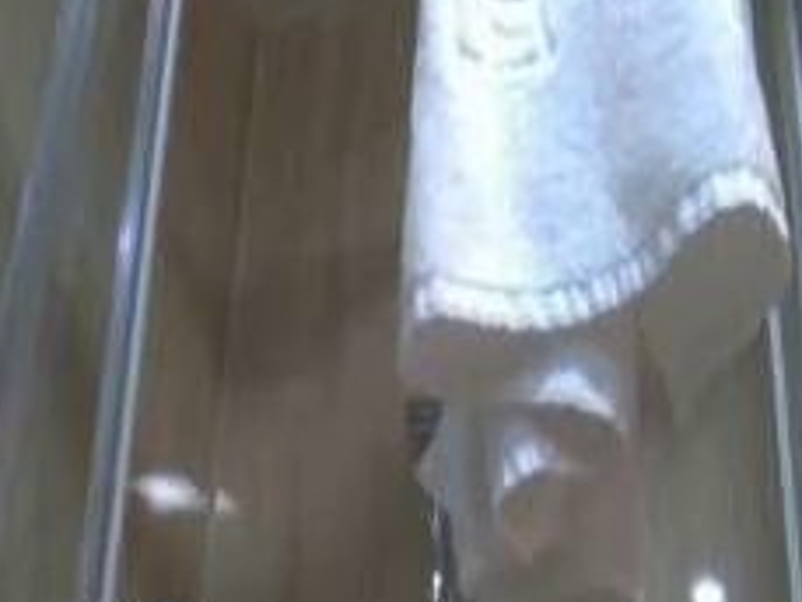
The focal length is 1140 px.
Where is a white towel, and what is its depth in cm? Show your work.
Location: (593, 215)
Edge pixels: (418, 59), (751, 59)
Size in the image = 751 - 418 = 333 px
Physical size: about 18.0 cm
Depth = focal length * physical size / size in the image = 1140 * 18.0 / 333 = 61.6 cm
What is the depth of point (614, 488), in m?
0.592
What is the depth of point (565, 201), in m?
0.607
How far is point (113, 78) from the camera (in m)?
0.805
